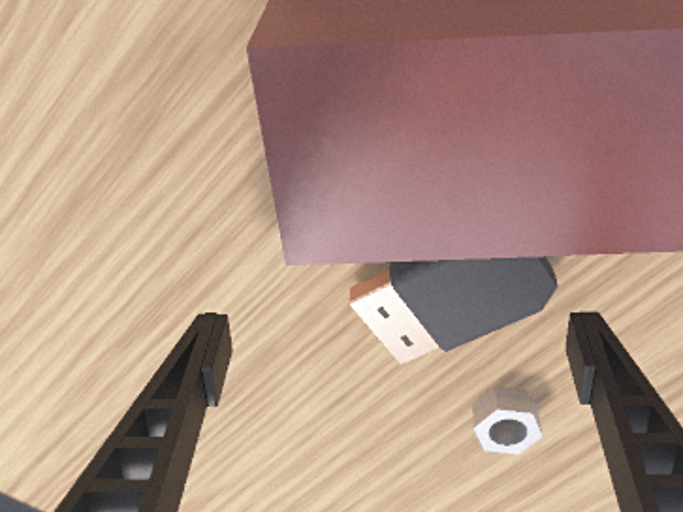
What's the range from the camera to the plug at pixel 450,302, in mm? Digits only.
185

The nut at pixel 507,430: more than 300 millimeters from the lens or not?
no

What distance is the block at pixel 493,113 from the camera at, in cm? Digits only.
13.1

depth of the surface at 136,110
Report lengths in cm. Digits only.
17.3

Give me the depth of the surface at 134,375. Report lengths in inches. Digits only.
8.7

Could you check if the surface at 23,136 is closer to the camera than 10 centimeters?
no

